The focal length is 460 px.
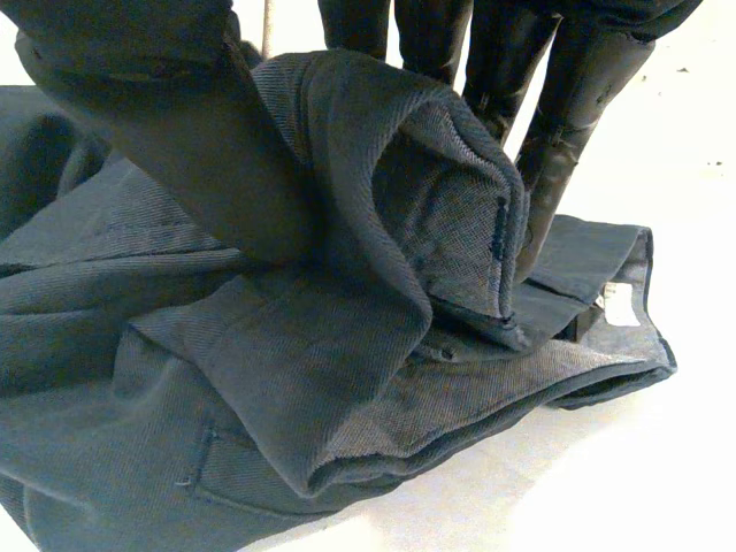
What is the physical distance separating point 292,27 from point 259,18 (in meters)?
0.073

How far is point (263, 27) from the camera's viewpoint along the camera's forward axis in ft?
2.849

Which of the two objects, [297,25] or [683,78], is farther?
[297,25]

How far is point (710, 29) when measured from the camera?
0.503 meters

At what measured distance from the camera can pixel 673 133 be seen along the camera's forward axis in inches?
21.61

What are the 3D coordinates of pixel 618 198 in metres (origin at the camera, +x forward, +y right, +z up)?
(0.605, 0.342, 0.099)

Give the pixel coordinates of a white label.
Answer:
(621,304)

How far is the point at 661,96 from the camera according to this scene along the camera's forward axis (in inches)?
21.47

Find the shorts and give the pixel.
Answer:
[346,381]

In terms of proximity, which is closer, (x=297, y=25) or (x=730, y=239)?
(x=730, y=239)

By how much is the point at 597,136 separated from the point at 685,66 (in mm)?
116

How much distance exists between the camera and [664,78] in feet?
1.769

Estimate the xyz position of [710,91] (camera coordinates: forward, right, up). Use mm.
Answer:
(518, 400, 209)

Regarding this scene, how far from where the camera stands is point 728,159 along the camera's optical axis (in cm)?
52.6

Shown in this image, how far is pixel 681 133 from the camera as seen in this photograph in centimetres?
54.4

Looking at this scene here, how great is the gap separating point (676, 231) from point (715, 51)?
0.670ft

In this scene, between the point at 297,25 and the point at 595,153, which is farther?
the point at 297,25

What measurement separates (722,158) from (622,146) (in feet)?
0.351

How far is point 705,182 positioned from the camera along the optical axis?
54.4 centimetres
